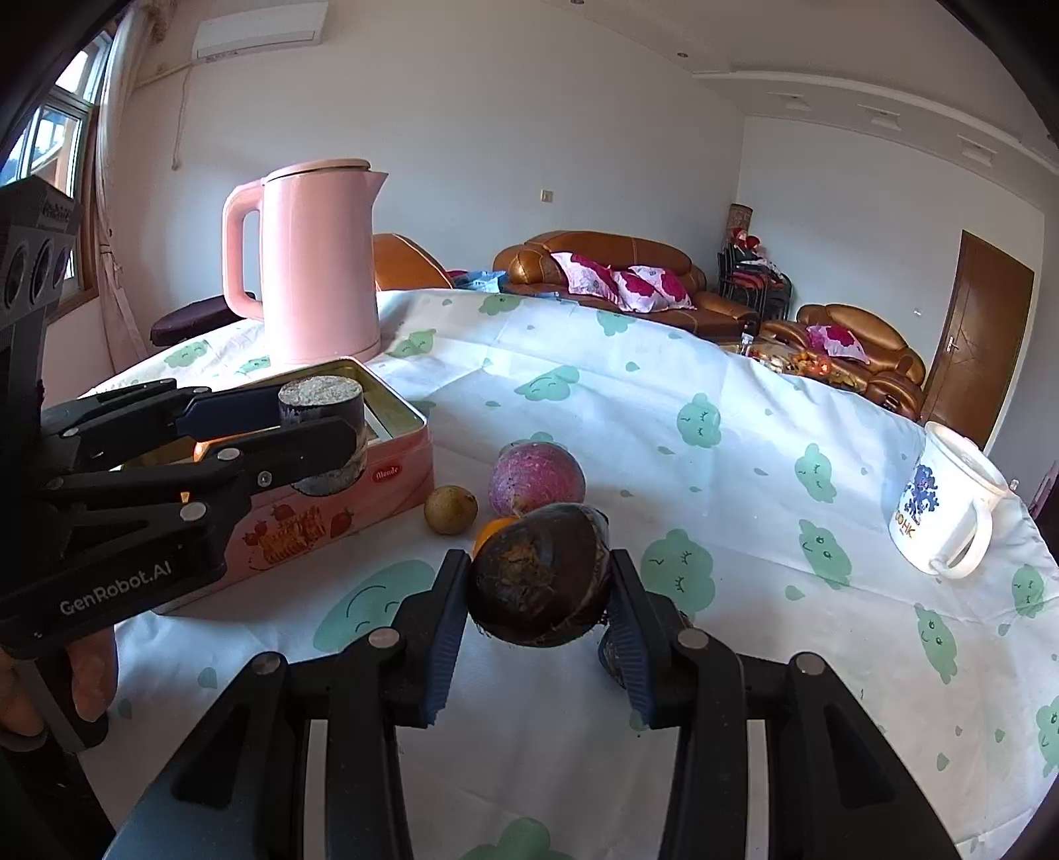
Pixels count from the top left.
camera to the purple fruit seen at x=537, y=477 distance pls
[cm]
20.1
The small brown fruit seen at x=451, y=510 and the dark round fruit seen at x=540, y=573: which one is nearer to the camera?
dark round fruit
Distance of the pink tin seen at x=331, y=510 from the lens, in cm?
19.4
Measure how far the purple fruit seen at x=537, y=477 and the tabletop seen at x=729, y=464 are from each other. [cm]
19.0
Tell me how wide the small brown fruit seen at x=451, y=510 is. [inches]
1.1
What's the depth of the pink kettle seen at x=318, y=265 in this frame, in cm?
33.2
